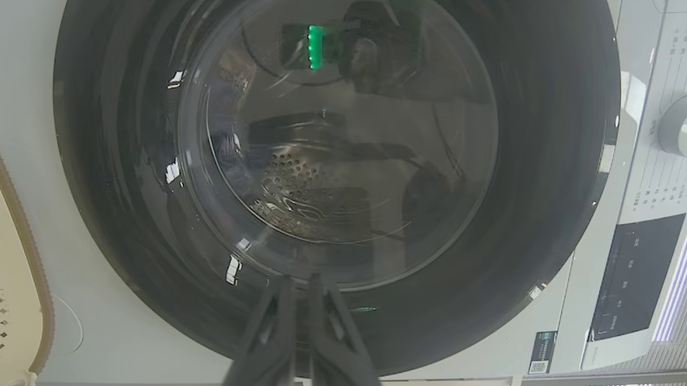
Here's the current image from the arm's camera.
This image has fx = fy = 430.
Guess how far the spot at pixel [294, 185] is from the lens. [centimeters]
42.8 centimeters
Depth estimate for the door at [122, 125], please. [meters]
0.368 meters
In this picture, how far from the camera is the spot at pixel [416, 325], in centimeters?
43.7 centimeters
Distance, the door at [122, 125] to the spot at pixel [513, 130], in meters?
0.345 meters
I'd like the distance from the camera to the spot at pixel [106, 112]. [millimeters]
361 millimeters
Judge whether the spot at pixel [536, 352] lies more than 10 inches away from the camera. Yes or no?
Yes
